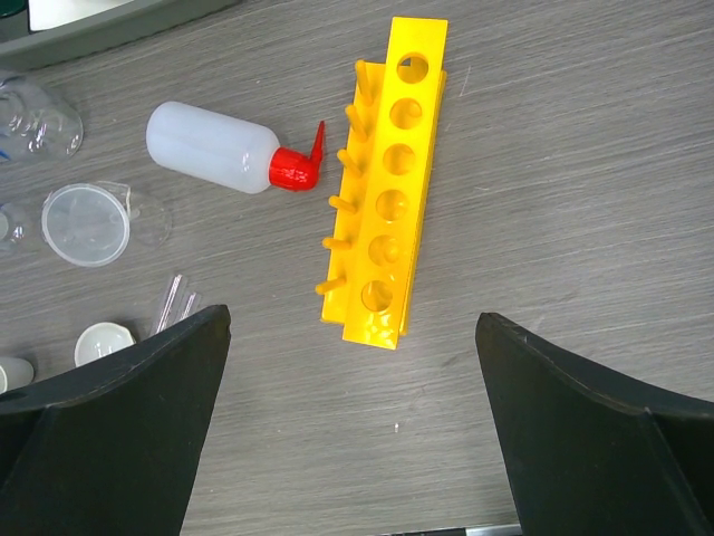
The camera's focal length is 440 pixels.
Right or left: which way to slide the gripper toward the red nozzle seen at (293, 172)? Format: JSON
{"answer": "left"}
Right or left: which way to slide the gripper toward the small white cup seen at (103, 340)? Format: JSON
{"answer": "left"}
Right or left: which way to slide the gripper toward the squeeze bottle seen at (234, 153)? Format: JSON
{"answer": "left"}
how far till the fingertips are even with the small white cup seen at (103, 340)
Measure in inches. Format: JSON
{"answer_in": 5.3}
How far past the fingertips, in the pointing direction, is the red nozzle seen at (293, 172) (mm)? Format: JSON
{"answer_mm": 210}
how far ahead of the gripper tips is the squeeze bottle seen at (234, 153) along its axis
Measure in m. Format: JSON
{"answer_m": 0.221}
